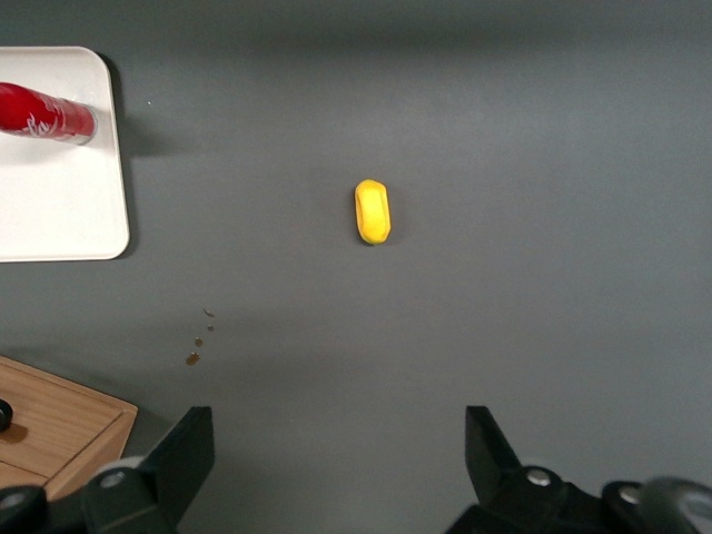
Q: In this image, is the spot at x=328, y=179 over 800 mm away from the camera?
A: No.
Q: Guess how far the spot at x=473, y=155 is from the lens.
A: 572 mm.
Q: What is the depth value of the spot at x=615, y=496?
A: 89 mm.
